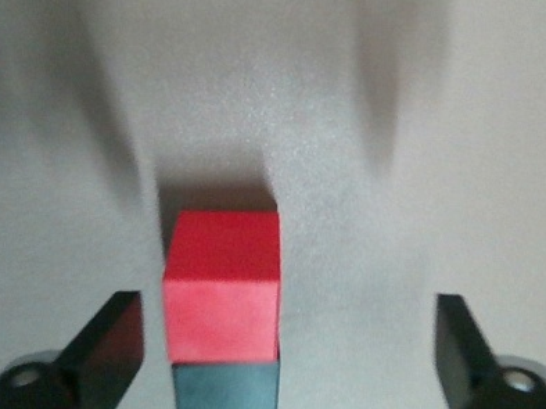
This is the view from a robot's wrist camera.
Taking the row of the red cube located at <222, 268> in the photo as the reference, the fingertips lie below it.
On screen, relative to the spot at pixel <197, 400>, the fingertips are higher.
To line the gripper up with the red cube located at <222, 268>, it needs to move 2 centimetres left.
